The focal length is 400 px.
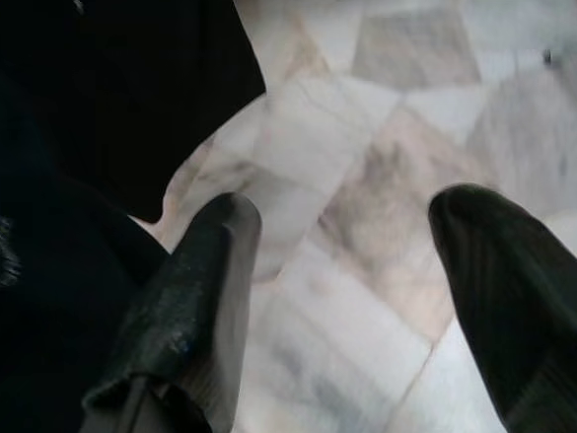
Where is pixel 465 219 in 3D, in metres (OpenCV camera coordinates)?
(0.037, 0.001, 0.084)

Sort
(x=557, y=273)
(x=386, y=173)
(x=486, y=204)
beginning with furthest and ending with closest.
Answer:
(x=386, y=173) > (x=486, y=204) > (x=557, y=273)

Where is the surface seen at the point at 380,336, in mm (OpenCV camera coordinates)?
(156, 204, 673)

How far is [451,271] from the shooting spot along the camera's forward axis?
0.090 meters

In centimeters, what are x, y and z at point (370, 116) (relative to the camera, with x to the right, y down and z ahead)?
(17.9, -21.8, 87.1)

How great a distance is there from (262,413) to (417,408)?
0.254 metres

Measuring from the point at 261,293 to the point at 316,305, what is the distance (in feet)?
0.360

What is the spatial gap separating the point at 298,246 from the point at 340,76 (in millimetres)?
433

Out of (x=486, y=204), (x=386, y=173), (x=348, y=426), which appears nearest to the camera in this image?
(x=486, y=204)

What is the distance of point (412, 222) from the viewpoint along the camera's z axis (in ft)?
2.447

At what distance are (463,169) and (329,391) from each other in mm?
481

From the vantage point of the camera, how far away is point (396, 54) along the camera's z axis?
0.923 meters

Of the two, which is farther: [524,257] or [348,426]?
[348,426]

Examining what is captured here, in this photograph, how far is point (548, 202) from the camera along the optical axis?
2.317ft

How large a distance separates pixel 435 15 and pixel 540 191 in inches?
19.54

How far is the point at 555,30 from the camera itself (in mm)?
847

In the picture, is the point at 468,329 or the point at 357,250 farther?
the point at 357,250

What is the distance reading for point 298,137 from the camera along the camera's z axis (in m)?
0.899

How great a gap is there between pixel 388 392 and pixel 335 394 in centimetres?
8.5

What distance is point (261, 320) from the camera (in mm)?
741

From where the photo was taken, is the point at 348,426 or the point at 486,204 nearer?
the point at 486,204

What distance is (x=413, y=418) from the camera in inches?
24.05

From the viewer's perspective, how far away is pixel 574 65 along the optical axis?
2.660 feet
